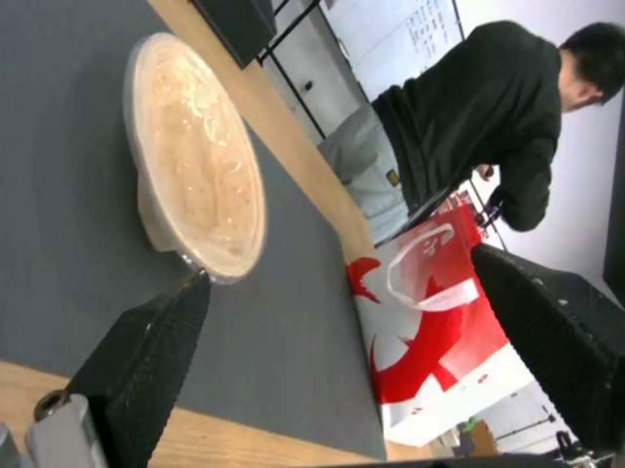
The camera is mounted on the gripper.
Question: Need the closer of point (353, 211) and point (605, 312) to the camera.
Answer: Point (605, 312)

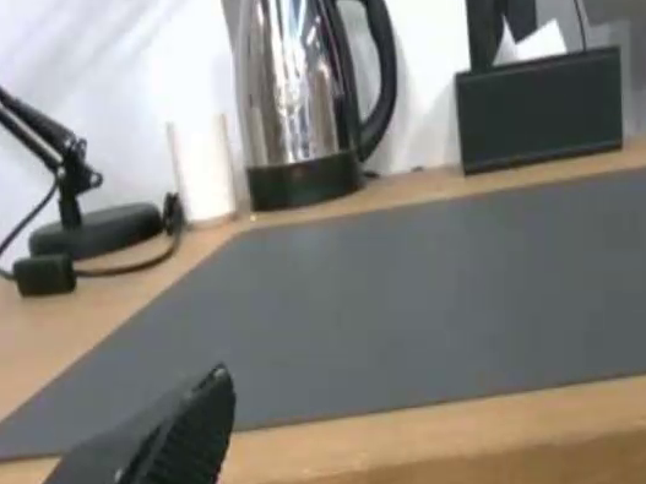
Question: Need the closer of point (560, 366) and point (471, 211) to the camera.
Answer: Point (560, 366)

